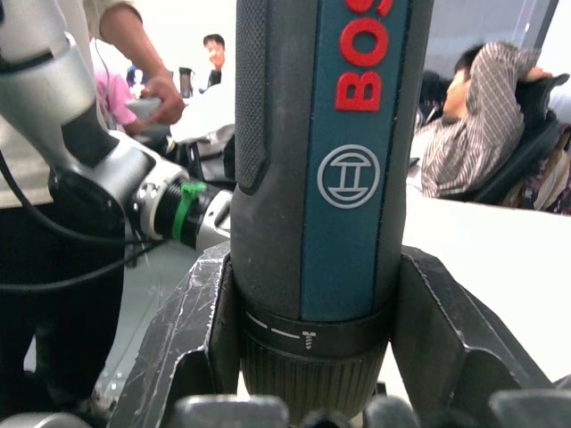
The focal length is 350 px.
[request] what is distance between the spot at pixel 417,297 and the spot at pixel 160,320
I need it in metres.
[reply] Close to 0.050 metres.
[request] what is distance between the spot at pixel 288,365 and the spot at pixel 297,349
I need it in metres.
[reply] Close to 0.006 metres.
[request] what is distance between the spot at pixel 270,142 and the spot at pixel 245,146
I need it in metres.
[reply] Close to 0.006 metres.
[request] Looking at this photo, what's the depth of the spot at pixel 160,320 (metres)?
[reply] I'd estimate 0.063 metres.
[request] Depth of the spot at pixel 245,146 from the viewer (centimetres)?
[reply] Its depth is about 6.5 centimetres.
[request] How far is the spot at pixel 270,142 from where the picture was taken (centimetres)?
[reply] Close to 6.1 centimetres.
